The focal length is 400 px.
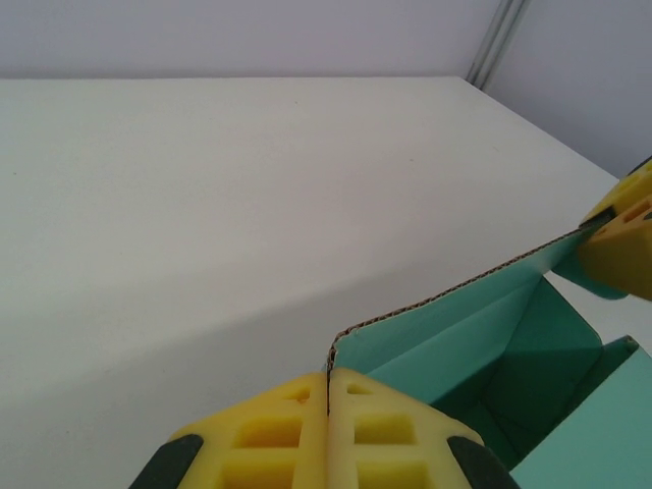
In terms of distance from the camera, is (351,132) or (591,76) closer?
(351,132)

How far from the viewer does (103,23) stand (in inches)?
16.73

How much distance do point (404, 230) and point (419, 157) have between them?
155mm

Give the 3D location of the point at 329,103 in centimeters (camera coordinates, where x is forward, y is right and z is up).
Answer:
(55.2, 1.0, 19.5)

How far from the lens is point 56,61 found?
42.8cm

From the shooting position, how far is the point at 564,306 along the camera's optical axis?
7.74 inches

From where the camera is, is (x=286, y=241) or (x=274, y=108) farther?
(x=274, y=108)

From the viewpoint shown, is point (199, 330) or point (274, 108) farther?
point (274, 108)

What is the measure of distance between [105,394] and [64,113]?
1.035 feet

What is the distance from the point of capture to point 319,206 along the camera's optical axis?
37.8 centimetres

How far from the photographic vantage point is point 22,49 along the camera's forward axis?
406mm

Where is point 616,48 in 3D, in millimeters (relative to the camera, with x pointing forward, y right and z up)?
(580, 431, 287)

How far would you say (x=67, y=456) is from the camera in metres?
0.190

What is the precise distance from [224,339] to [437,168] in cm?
34.2

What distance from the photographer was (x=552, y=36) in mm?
653

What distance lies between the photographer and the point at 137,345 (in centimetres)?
23.8

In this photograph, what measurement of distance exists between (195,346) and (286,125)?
0.312m

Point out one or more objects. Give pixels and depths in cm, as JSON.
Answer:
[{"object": "paper box", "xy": [530, 357], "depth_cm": 21.6}]
